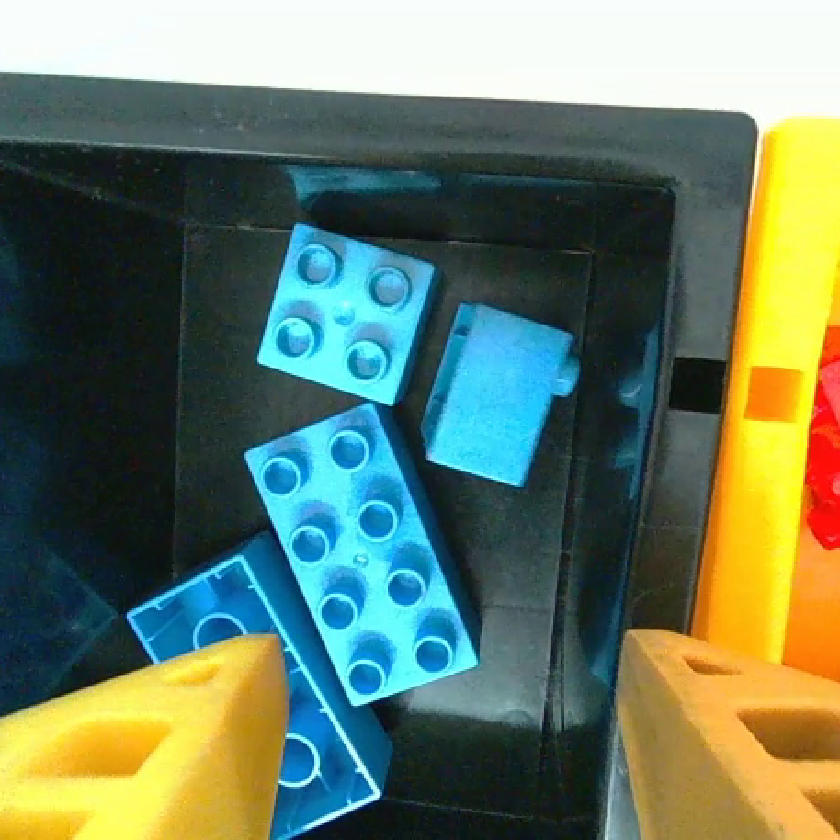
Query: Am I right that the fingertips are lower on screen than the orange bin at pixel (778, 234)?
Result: Yes.
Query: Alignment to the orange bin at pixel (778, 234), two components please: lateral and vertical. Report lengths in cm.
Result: 4.3 cm to the right, 5.1 cm up.
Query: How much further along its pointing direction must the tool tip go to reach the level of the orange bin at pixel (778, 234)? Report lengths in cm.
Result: 2.6 cm.
